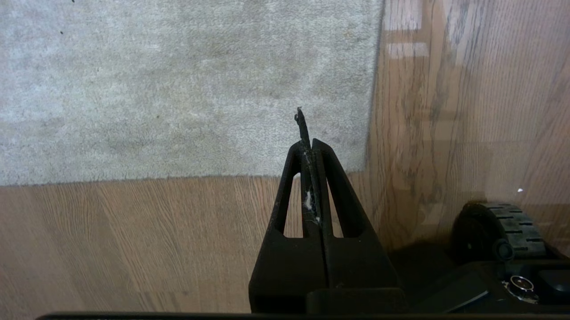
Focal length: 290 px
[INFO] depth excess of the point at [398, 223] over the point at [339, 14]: 15.6 cm
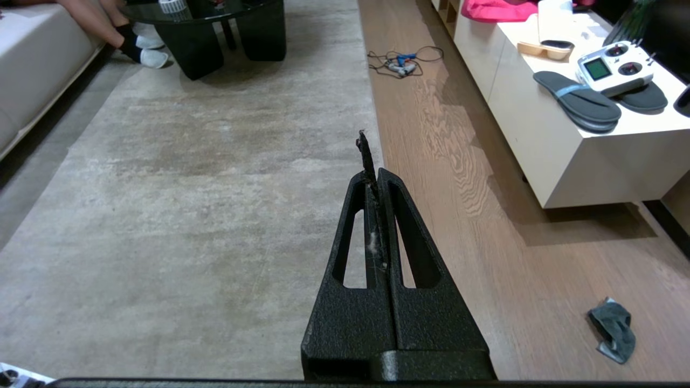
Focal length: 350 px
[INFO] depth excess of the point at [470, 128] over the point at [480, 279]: 45.8 cm
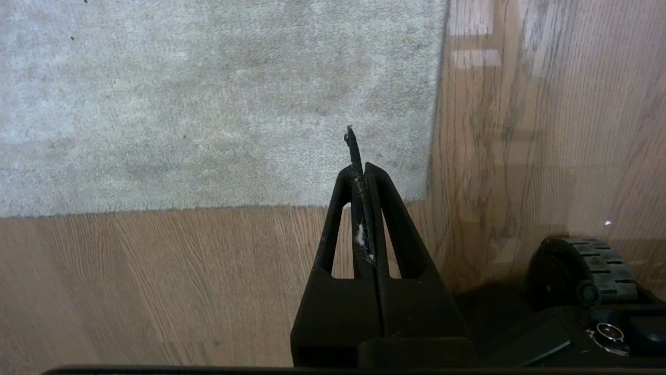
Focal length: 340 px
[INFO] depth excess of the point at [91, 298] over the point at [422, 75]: 20.1 cm
